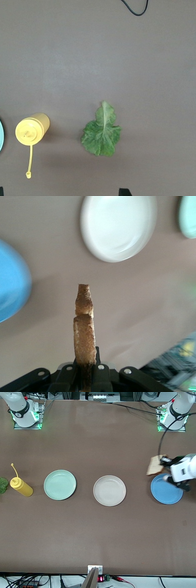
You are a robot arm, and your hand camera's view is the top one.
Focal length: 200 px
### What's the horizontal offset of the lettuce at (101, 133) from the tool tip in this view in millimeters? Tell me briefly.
91 millimeters to the right.

